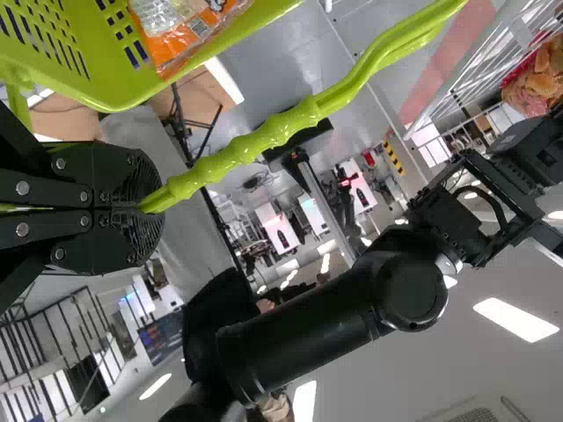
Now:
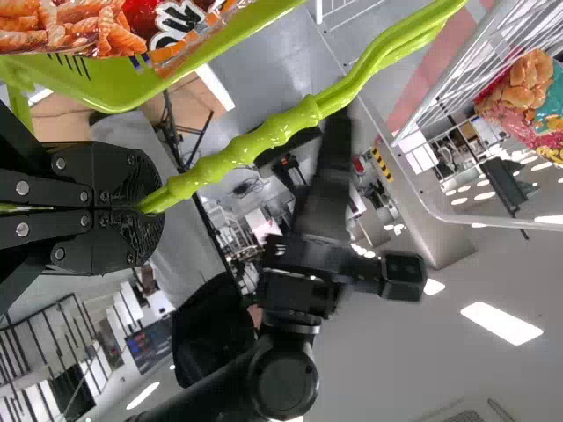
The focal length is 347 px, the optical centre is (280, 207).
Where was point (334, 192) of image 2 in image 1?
moved
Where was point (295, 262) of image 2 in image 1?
moved
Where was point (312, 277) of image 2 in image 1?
moved
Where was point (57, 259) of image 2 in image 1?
on the gripper
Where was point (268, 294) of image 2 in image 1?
moved
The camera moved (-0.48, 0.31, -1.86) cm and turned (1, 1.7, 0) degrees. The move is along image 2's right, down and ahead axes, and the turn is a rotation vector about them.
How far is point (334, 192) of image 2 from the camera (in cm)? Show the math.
Match in image 1: it moved, so can't triangulate
Estimated depth ≈ 30.3 cm
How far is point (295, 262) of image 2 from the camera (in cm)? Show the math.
Match in image 1: it moved, so can't triangulate
Estimated depth ≈ 31.3 cm
